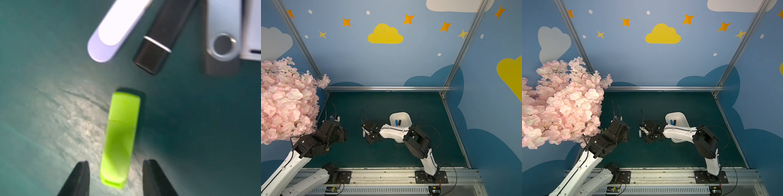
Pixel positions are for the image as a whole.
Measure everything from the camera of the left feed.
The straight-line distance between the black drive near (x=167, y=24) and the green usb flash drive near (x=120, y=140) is 3 inches.
